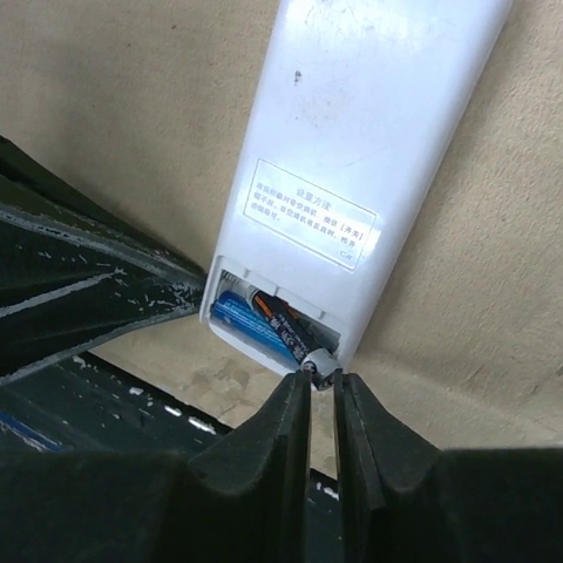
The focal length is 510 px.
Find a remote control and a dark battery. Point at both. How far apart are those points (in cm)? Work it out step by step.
Remote control: at (361, 141), depth: about 13.1 cm
Dark battery: at (286, 331), depth: about 15.8 cm
Difference across the image: about 5.5 cm
Depth difference = 15.8 - 13.1 = 2.7 cm
Distance = sqrt(difference across the image^2 + depth difference^2) = sqrt(5.5^2 + 2.7^2) = 6.1 cm
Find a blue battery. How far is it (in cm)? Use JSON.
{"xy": [242, 317], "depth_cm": 17.1}
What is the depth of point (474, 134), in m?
0.137
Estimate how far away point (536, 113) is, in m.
0.130
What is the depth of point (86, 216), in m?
0.155
